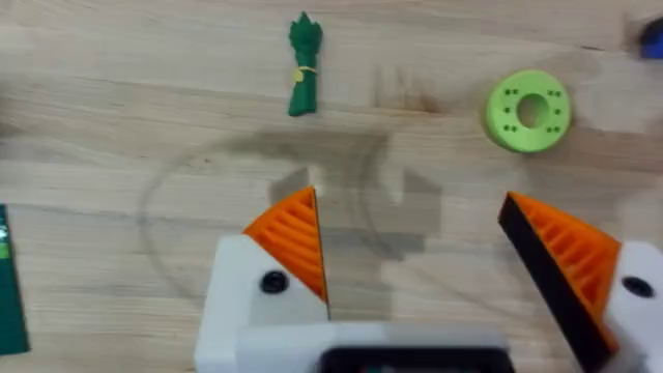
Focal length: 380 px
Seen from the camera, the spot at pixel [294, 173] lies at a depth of 41.7 cm.
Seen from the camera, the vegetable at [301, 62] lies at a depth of 39.2 cm.
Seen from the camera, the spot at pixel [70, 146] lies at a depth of 40.1 cm.
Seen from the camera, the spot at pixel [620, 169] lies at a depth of 44.1 cm.
